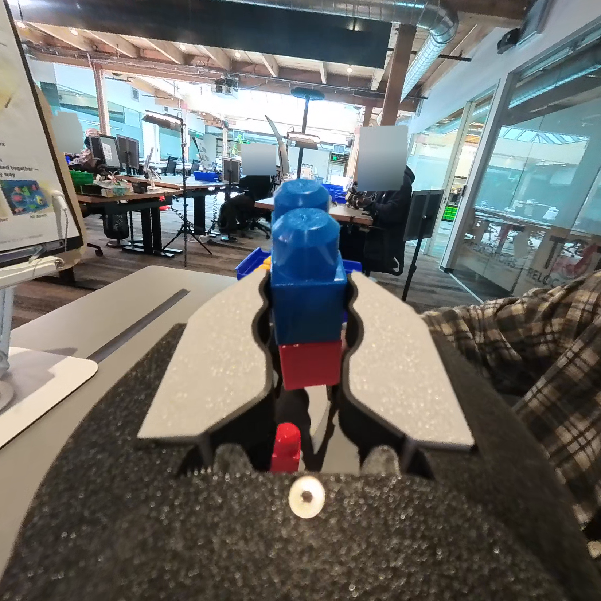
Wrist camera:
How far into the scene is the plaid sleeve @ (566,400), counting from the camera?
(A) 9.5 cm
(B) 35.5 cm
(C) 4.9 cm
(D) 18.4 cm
B
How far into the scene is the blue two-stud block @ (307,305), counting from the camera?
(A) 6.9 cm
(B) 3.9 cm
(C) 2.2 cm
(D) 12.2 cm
D
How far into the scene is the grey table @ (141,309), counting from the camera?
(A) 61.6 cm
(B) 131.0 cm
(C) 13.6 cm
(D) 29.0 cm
A
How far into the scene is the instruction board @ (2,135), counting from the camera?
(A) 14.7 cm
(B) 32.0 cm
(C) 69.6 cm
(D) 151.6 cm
B
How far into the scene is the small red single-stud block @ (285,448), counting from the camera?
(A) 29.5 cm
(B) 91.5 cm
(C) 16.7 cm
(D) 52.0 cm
A
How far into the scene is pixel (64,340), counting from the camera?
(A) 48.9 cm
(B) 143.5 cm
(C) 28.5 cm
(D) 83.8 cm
A
